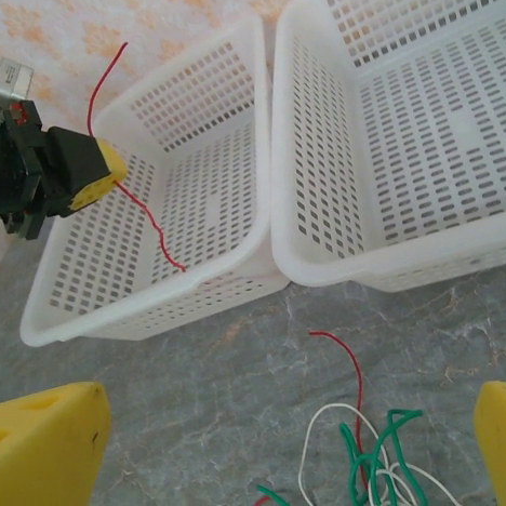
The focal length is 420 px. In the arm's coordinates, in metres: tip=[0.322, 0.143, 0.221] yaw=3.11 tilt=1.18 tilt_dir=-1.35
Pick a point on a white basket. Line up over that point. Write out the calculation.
White basket: pixel (452, 137)
Going straight down, the gripper lands at: (479, 498)
Offset right in the image ≈ 0.050 m (as if seen from straight overhead; perspective puts the point's pixel left of the landing spot)
Offset up in the image ≈ 0.265 m
Image right, in the arm's axes = (cos(yaw), sin(yaw)) = (cos(3.11), sin(3.11)) = (-1.000, 0.032)
Image up, in the arm's axes = (-sin(yaw), cos(yaw)) = (-0.032, -1.000)
Move = offset right × image right + offset up × image up = 0.050 × (-1.000, 0.032) + 0.265 × (-0.032, -1.000) = (-0.058, -0.263) m
Target = tip + move = (0.322, 0.143) + (-0.058, -0.263) = (0.264, -0.120) m
Length of the move = √((-0.058)² + (-0.263)²) = 0.269 m
Lined up before moving (within 0.02 m)? 0.269 ≥ 0.02, so no
